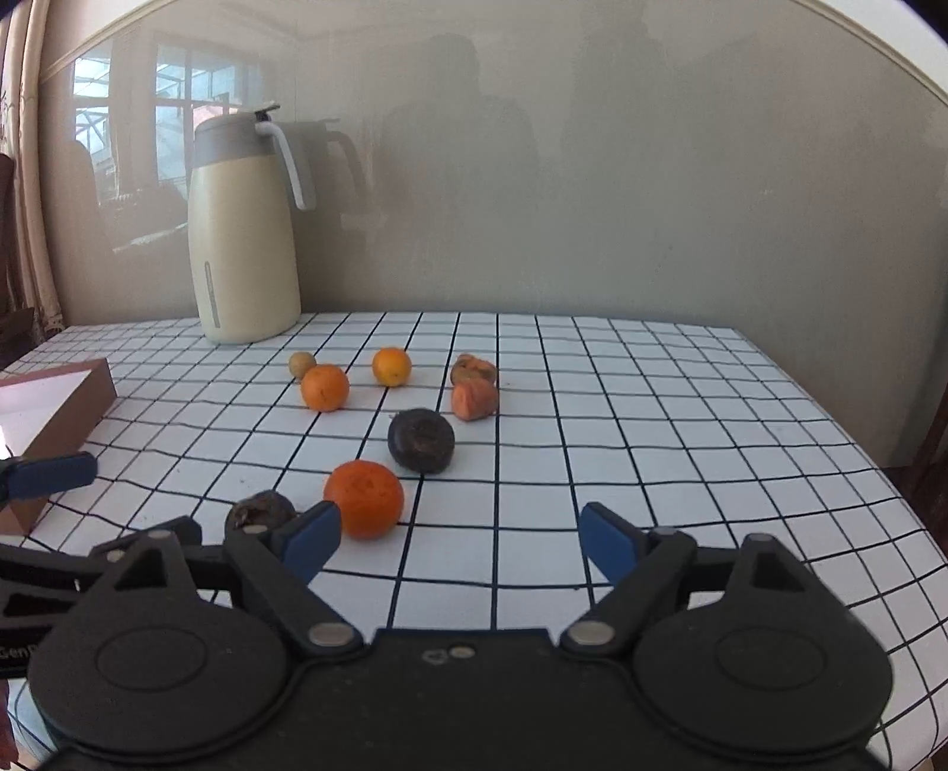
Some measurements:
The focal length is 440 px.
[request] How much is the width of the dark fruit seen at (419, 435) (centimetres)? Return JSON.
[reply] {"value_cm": 4.2}
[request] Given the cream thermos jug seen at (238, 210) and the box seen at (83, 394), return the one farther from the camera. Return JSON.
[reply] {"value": "cream thermos jug"}
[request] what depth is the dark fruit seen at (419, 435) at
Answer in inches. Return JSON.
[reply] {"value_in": 10.6}
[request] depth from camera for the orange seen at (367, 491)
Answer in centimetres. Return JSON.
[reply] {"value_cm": 21.5}
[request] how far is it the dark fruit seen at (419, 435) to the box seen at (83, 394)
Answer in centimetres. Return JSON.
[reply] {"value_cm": 32.4}
